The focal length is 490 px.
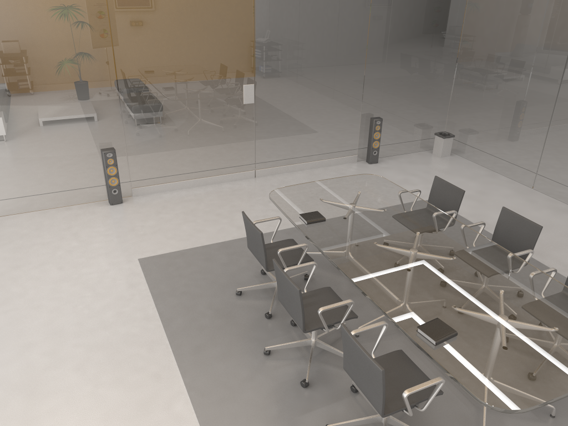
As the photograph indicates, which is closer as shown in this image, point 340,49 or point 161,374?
point 161,374

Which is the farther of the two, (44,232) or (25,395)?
(44,232)

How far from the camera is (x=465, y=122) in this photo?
7.78m

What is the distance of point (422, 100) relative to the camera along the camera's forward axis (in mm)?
7753

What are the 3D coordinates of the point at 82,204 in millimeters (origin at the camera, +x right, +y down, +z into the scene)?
(-2517, -107, 6140)

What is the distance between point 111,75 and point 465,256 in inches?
170

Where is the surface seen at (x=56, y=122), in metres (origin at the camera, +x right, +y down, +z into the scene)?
(-2.61, -1.03, 5.63)

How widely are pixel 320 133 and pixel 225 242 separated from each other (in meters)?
2.63

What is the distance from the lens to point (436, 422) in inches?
129

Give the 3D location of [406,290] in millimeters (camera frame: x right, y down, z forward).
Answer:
(845, 532, 3383)

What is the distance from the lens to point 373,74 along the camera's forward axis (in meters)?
7.16

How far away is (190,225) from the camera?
5697mm

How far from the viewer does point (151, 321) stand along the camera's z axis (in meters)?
4.15

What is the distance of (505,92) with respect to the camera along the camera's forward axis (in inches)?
276

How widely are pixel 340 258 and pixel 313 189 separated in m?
1.29

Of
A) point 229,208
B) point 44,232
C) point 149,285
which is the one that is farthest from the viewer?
point 229,208

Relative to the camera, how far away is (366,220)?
4.31 meters

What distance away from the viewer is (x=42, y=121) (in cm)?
556

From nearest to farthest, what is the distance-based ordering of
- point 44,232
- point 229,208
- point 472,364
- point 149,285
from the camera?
1. point 472,364
2. point 149,285
3. point 44,232
4. point 229,208

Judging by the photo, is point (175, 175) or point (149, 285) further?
point (175, 175)

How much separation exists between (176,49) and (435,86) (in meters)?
4.13

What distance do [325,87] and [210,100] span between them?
5.52 ft

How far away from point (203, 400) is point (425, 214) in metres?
2.47
